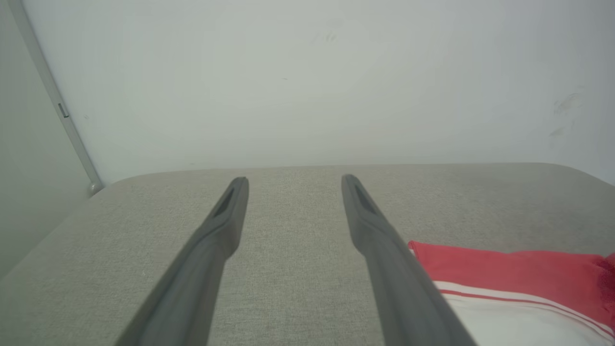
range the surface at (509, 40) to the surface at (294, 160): 63.9 cm
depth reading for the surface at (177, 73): 56.4 cm
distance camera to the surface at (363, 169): 50.3 cm
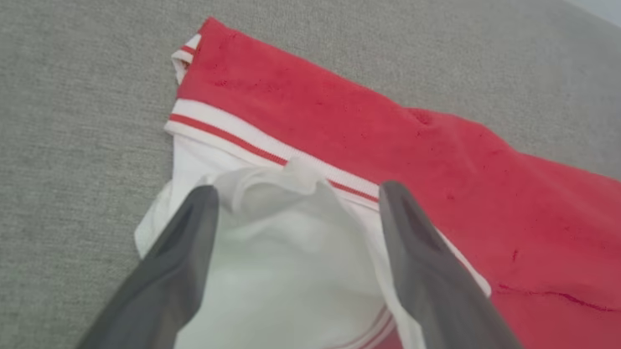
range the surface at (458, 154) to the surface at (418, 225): 17.1 cm
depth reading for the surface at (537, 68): 34.8 cm
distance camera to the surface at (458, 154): 24.4 cm
